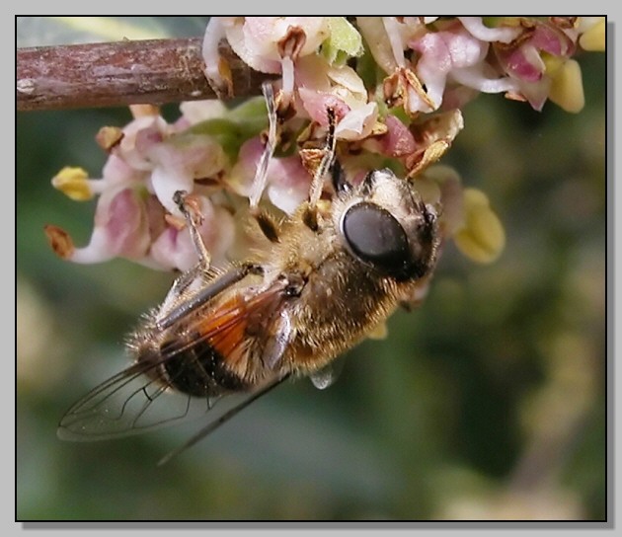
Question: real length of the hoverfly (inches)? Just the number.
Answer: 0.6

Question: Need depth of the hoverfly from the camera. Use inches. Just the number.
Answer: 2.3

